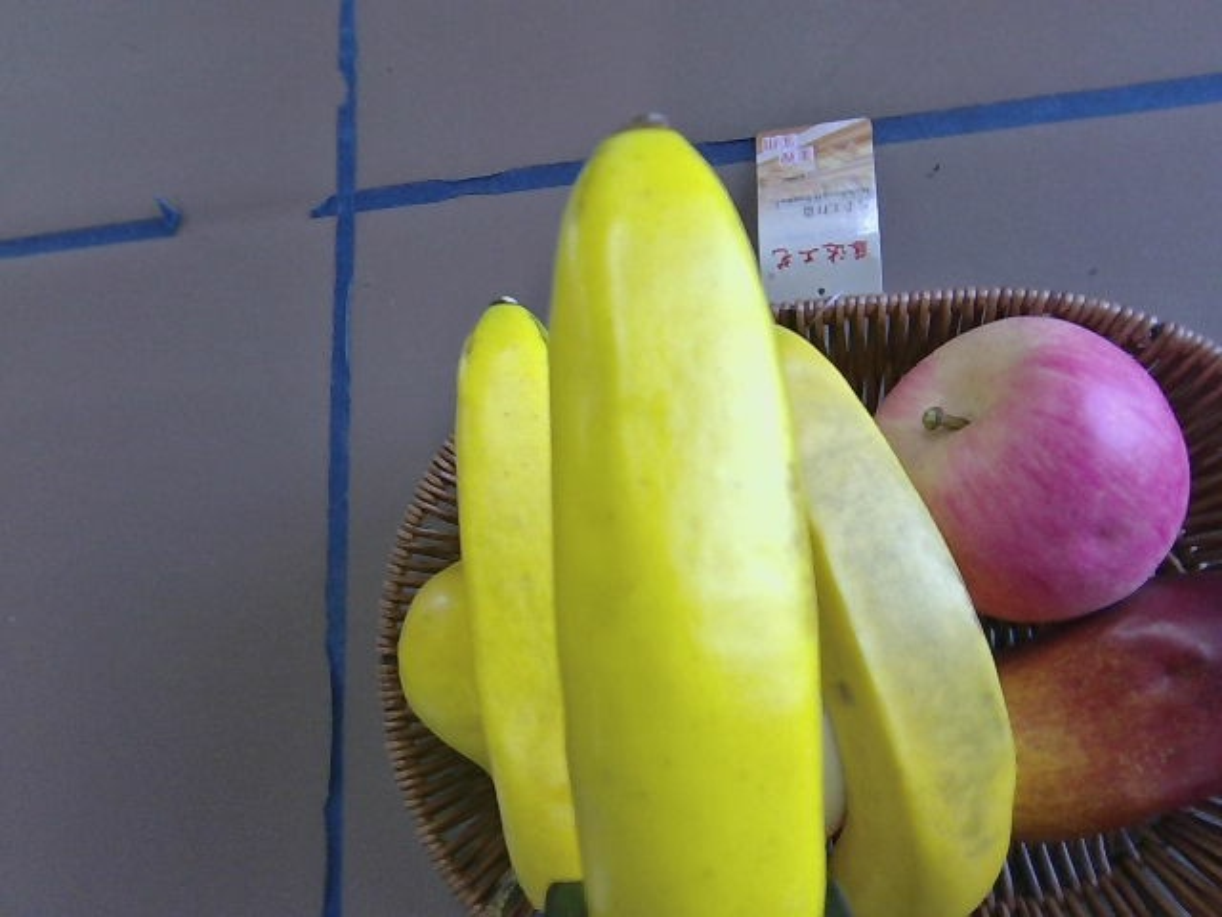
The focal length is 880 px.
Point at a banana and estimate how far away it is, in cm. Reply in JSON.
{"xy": [684, 591], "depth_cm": 9.7}
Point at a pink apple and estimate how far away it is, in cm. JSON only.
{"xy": [1037, 440], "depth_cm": 22.0}
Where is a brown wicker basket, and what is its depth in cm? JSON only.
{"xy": [1159, 868], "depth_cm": 27.0}
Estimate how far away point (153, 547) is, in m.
0.400
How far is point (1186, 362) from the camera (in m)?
0.255
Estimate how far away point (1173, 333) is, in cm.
25.4
